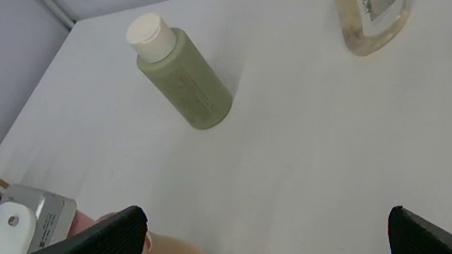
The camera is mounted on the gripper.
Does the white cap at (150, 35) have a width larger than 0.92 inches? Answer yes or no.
Yes
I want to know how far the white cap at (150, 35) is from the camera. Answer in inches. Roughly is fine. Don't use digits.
Eighteen inches
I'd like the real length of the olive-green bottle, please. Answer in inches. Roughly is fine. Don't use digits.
Six inches
